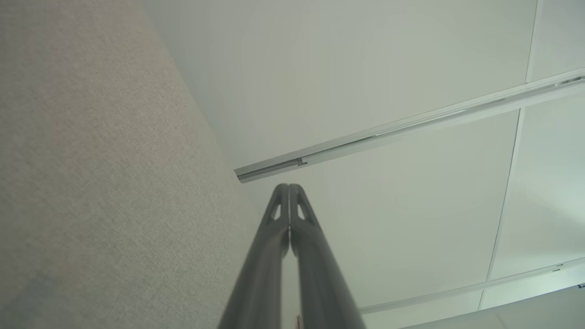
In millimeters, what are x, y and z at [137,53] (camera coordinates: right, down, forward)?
(-193, -146, 270)

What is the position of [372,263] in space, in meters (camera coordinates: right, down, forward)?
(0.392, 0.451, 1.102)

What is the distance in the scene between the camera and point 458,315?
1.335 meters

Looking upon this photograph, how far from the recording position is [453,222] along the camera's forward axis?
3.181 ft

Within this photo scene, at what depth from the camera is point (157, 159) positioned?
0.799 ft

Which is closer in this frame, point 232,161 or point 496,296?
point 232,161

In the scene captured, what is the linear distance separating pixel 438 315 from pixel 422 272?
0.465m

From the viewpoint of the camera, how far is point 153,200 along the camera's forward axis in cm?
21.9

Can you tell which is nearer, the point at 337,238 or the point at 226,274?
the point at 226,274

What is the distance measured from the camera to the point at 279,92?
716 millimetres

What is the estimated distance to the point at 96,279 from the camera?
14.8 centimetres

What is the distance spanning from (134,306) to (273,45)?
682 mm

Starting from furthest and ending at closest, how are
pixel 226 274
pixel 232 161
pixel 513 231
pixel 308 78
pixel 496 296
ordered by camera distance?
pixel 496 296 → pixel 513 231 → pixel 232 161 → pixel 308 78 → pixel 226 274

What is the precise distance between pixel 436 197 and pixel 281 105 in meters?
0.718

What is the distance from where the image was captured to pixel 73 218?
0.476 feet

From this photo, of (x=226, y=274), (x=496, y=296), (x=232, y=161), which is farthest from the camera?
(x=496, y=296)

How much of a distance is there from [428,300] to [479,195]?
73.0 centimetres

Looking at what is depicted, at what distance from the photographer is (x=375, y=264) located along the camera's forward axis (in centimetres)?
110.5

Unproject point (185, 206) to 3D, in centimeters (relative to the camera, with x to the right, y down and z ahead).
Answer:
(-12.8, 4.1, 26.5)

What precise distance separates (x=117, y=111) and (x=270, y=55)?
549 millimetres

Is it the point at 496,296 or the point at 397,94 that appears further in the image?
the point at 496,296

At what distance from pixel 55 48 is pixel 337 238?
1.021 metres

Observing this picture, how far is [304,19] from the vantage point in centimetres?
62.2
